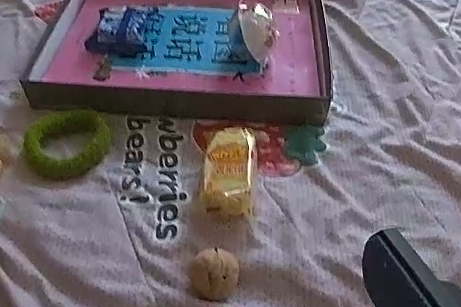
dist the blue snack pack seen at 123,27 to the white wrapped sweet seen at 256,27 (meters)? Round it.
0.15
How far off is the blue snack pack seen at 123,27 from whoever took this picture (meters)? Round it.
0.50
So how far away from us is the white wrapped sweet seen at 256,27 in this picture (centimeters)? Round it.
45
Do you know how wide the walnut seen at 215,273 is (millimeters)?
34
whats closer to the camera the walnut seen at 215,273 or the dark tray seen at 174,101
walnut
